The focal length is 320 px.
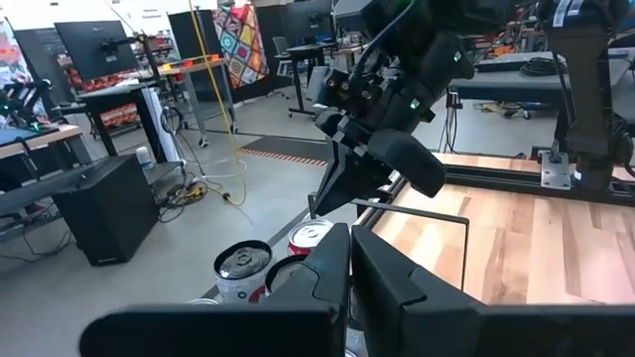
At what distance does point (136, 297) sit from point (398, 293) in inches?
83.36

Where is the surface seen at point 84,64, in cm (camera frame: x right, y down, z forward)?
(-178.5, -88.5, 240.9)

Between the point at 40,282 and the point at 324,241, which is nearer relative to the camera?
the point at 324,241

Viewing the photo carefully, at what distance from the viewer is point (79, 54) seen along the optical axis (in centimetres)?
238.0

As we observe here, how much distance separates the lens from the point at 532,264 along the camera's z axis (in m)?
0.502

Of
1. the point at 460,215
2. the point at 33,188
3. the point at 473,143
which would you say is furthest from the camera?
the point at 473,143

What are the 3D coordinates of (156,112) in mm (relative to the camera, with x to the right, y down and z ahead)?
(-1600, -673, 3115)

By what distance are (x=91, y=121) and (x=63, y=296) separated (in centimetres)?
171.6

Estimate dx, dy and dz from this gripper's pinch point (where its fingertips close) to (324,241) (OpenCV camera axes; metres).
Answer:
(-0.009, -0.002, -0.019)

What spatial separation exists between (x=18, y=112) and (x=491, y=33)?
301.5cm

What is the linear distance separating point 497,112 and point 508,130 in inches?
26.36

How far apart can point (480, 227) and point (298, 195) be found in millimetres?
2094

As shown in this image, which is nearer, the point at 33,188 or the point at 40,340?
the point at 40,340

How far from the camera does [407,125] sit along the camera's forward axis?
30.0 cm

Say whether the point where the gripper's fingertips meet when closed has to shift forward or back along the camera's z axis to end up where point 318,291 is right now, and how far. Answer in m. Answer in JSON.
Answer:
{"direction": "back", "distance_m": 0.048}

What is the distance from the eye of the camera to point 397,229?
2.089ft

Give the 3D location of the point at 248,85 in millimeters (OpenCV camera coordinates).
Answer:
(-1299, -1734, 5805)

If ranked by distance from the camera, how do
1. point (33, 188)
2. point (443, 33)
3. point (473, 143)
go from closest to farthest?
point (443, 33) → point (33, 188) → point (473, 143)

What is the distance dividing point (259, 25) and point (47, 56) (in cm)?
311.1

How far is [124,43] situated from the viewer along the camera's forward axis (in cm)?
286.7

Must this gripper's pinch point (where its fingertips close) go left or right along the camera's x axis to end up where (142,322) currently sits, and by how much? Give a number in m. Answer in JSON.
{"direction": "left", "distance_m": 0.029}

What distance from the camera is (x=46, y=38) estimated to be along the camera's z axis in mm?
3979

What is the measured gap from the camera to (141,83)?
2.909 metres

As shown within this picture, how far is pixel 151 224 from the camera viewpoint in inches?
96.91

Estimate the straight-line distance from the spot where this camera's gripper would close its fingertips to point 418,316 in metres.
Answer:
0.058

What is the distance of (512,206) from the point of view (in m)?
0.644

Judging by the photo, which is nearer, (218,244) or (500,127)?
(218,244)
